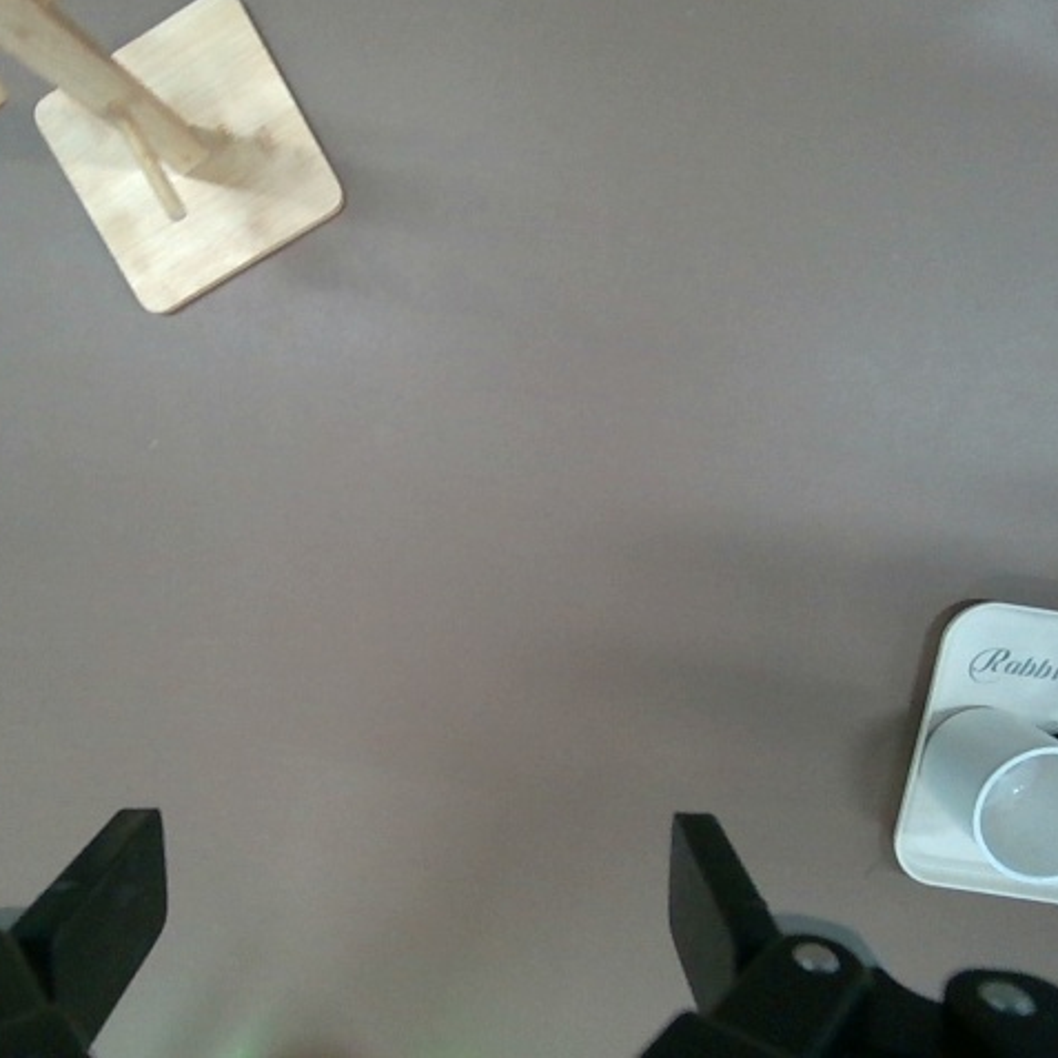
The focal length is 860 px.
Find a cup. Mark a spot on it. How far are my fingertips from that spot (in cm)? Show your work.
Where the fingertips would meet: at (416, 859), depth ~ 16.4 cm
Cup: at (1032, 792), depth ~ 60.9 cm
Ahead = object depth - fingertip depth = 60.9 - 16.4 = 44.5 cm
Right of the fingertips ~ 41.2 cm
Down from the fingertips ~ 12.2 cm
Straight-line distance = sqrt(ahead**2 + right**2 + down**2) = sqrt(44.5**2 + 41.2**2 + 12.2**2) = 61.9 cm
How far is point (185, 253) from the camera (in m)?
0.594
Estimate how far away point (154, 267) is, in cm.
59.5
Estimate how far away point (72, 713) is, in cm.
65.5
